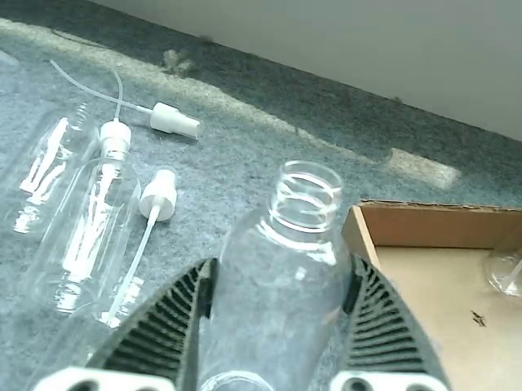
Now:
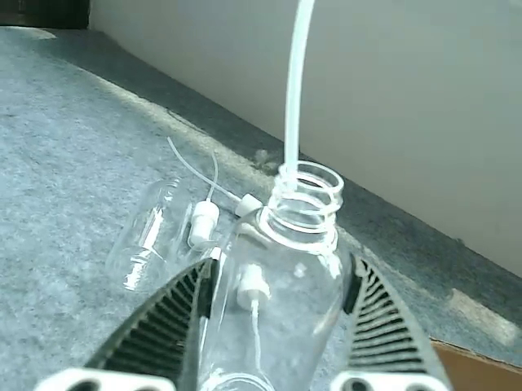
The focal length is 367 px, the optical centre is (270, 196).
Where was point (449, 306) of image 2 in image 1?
[389, 166]
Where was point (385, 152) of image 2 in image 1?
[305, 21]
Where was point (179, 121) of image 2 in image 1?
[68, 40]
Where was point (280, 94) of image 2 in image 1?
out of view
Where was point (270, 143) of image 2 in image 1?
[180, 42]
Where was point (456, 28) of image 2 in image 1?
out of view
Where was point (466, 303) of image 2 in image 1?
[405, 159]
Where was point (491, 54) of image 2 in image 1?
out of view
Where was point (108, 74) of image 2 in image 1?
out of view
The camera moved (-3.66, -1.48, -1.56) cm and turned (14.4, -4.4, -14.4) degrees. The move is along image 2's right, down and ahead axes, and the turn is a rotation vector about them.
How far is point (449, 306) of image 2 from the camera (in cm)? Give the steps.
Match in image 1: (389, 166)
Lens distortion: small
With the camera's turn undone = (389, 166) rotated by (-14.4, 4.4, 14.4) degrees = (416, 295)
Shift in x = 416 - 449 = -33 px
Pixels from centre = 416 - 270 = 146 px
Depth = (focal length · move right - pixels from centre · move ahead) / shift = (367 · (-3.66) - 146 · (-1.56)) / (-33) = (-1343.22 - (-227.76)) / (-33) = -1115.46 / (-33) = 33.8 cm
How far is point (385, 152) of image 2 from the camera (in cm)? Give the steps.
Match in image 1: (305, 21)
Lens distortion: small
With the camera's turn undone = (305, 21) rotated by (-14.4, 4.4, 14.4) degrees = (359, 138)
Shift in x = 359 - 385 = -26 px
Pixels from centre = 359 - 270 = 89 px
Depth = (focal length · move right - pixels from centre · move ahead) / shift = (367 · (-3.66) - 89 · (-1.56)) / (-26) = (-1343.22 - (-138.84)) / (-26) = -1204.38 / (-26) = 46.3 cm
